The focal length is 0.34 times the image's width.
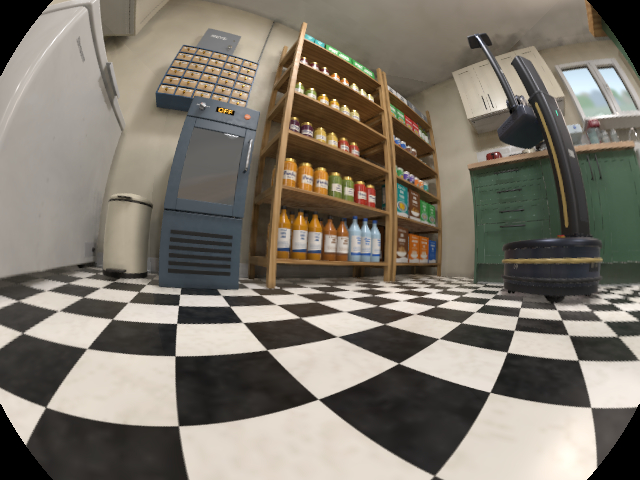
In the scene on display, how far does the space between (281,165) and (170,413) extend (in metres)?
1.044

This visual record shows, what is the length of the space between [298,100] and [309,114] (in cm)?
16.3

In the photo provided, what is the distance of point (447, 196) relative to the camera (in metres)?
2.057

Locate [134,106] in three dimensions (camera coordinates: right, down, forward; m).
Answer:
(-1.178, -0.848, 0.822)

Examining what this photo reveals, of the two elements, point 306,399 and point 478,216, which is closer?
point 306,399

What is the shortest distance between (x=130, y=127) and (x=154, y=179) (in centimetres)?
41.5

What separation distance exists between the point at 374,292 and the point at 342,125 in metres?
1.157

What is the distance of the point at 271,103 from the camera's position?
4.350ft

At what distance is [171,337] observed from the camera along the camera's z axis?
294 millimetres

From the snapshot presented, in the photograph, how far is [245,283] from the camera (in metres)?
1.049

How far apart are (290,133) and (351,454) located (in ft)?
3.975

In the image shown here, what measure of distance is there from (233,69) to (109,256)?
1.335 meters

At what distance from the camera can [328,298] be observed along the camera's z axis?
0.823 metres

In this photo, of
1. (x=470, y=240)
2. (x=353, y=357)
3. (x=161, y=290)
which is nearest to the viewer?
(x=353, y=357)

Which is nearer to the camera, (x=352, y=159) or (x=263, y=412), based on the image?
(x=263, y=412)

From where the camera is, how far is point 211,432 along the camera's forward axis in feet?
0.391

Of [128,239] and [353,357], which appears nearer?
[353,357]

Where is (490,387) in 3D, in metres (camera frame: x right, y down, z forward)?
(0.219, 0.190, 0.170)

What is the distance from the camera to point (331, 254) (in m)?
1.215

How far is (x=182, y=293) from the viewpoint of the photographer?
2.084 feet

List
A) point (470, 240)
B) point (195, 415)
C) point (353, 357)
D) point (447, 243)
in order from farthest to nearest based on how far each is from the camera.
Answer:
point (447, 243), point (470, 240), point (353, 357), point (195, 415)

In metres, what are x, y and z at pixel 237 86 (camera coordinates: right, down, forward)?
(-0.533, -0.992, 1.083)

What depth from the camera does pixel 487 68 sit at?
1.223 meters
